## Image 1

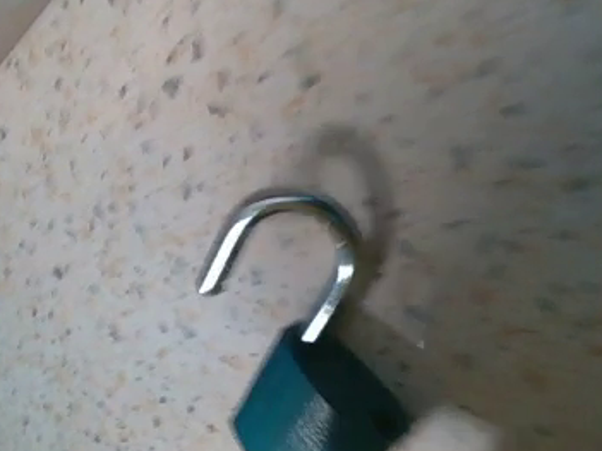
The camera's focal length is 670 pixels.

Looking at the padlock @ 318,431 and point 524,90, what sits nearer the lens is point 524,90.
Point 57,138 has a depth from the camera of 6 in.
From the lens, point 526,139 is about 3 in away.
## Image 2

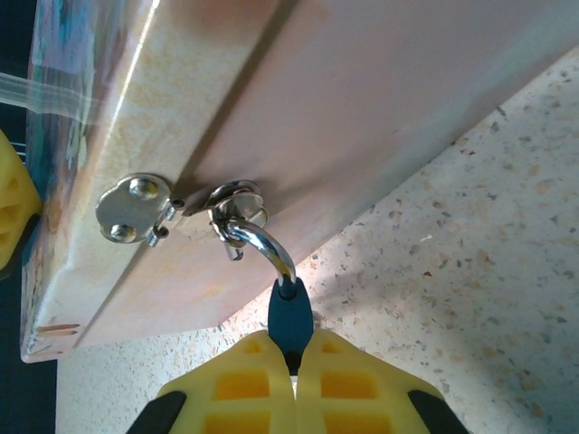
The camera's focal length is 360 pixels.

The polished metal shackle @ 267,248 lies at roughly 3 in from the camera.
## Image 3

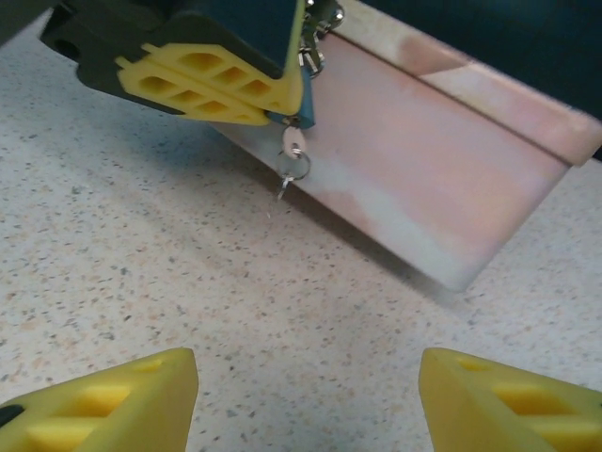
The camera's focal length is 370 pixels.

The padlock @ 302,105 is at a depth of 6 in.
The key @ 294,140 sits 6 in from the camera.
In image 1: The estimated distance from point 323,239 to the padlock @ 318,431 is 1 in.
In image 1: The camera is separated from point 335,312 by 4 in.
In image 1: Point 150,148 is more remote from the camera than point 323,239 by 1 in.
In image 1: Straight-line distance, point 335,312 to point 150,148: 2 in.
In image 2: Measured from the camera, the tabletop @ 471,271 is 4 in away.
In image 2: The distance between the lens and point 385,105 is 3 in.
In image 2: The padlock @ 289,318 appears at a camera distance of 4 in.
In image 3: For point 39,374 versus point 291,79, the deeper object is point 39,374.
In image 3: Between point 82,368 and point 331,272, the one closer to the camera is point 82,368.
